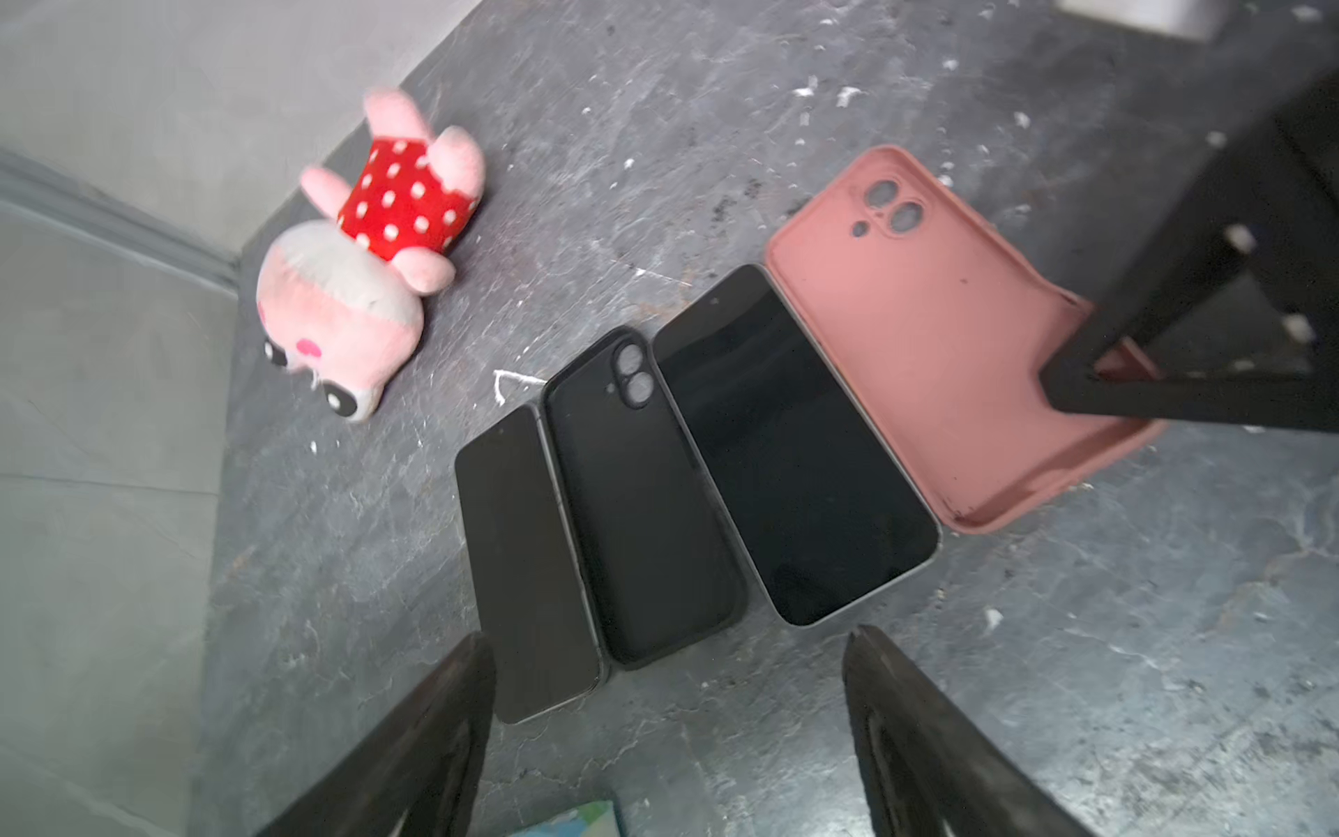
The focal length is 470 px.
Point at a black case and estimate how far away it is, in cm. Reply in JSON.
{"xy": [662, 568], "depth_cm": 22.0}
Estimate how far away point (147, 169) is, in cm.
50.9
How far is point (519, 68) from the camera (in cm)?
39.4
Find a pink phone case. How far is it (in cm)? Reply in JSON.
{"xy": [936, 321], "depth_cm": 19.5}
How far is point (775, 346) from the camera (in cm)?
22.5
